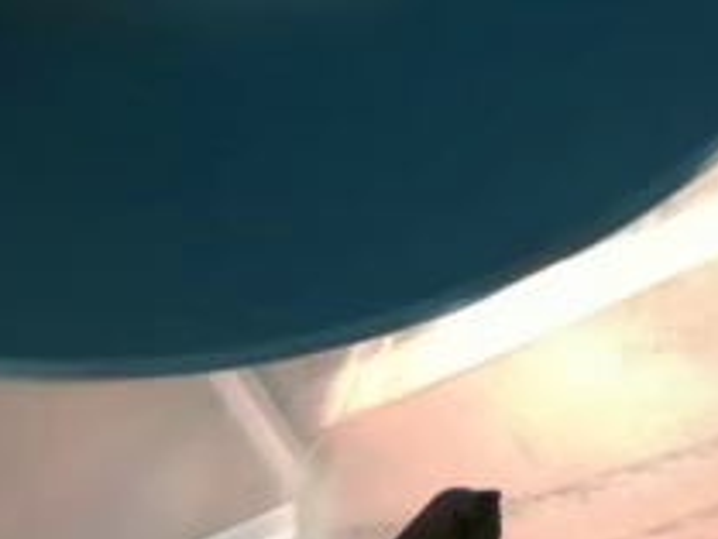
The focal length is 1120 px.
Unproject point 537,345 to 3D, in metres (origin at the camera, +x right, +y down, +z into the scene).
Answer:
(0.030, 0.013, 0.190)

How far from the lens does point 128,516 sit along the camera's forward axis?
0.210 m

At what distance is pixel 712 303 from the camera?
18.4 cm

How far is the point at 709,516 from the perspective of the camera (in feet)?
0.671

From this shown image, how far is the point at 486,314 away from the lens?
0.188 m

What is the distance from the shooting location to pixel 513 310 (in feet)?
0.615

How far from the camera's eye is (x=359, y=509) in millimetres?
207

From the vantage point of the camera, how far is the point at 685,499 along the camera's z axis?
203 mm

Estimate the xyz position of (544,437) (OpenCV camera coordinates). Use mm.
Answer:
(33, 30, 198)

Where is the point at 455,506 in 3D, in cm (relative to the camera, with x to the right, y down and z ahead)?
(0.8, 1.9, 9.2)

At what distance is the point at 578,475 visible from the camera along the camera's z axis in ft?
0.660

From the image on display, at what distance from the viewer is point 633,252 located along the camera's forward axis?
0.593 ft
